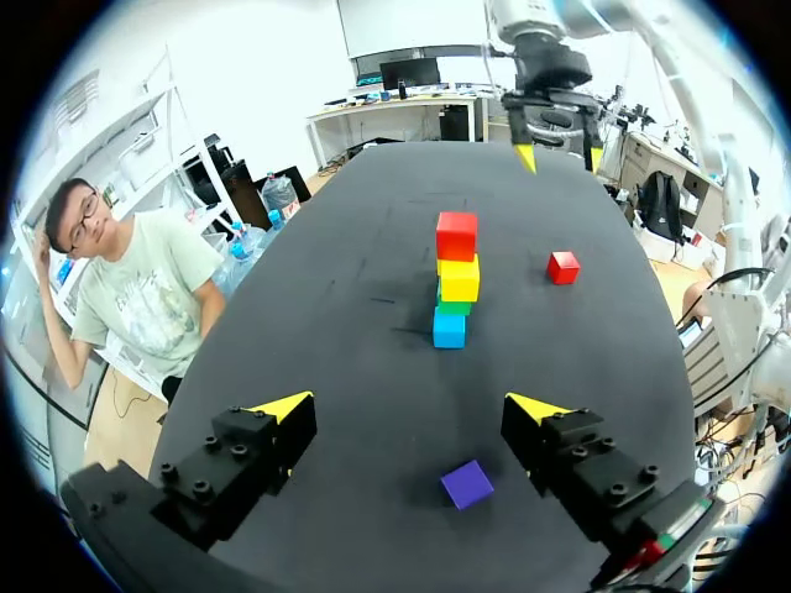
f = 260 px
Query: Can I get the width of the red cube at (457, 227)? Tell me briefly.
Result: The span of the red cube at (457, 227) from edge to edge is 3.1 cm.
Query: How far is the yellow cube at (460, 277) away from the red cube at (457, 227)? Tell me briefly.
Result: distance from the yellow cube at (460, 277) to the red cube at (457, 227) is roughly 3.9 cm
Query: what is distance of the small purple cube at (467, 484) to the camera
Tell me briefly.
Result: The small purple cube at (467, 484) appears at a camera distance of 15.4 cm.
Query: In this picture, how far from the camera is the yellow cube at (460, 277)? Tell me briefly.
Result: The yellow cube at (460, 277) is at a depth of 20.2 cm.
